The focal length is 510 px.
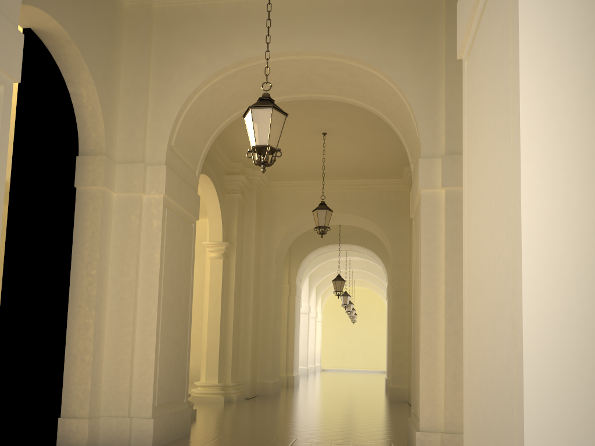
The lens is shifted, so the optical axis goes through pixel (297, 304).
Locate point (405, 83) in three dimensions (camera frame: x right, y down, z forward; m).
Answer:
(1.47, -3.01, 6.93)

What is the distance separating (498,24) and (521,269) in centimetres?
139

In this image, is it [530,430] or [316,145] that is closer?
[530,430]

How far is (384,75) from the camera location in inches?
278

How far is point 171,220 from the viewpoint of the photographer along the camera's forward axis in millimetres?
7574

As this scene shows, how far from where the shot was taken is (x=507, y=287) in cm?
239

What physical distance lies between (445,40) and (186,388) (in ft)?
21.0

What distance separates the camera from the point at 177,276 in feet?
25.8

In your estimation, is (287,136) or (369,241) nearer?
(287,136)

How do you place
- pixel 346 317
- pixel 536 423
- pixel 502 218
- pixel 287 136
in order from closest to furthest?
pixel 536 423, pixel 502 218, pixel 287 136, pixel 346 317

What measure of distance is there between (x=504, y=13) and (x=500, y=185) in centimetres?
85

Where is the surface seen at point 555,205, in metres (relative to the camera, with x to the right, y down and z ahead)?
(1.10, -0.42, 2.17)

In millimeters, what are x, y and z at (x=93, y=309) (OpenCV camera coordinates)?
(-2746, 69, 6840)

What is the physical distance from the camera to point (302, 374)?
94.3ft

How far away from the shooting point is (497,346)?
2564 mm

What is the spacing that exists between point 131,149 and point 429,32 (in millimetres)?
4456

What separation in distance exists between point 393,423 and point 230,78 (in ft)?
23.0

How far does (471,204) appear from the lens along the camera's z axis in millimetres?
3298

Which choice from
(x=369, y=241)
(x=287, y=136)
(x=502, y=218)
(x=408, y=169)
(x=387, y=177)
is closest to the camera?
(x=502, y=218)

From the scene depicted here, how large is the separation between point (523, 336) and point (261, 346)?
44.6 ft

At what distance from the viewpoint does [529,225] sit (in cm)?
218

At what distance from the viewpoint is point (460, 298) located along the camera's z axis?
6.47 meters

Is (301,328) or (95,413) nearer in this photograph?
(95,413)
